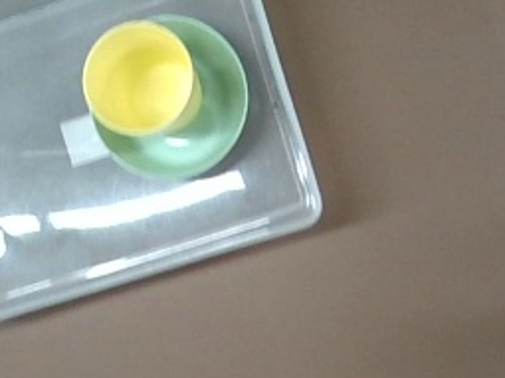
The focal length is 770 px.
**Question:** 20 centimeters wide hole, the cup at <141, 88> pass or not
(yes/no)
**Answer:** Yes.

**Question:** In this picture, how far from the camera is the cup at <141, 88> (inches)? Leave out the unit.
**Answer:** 20.1

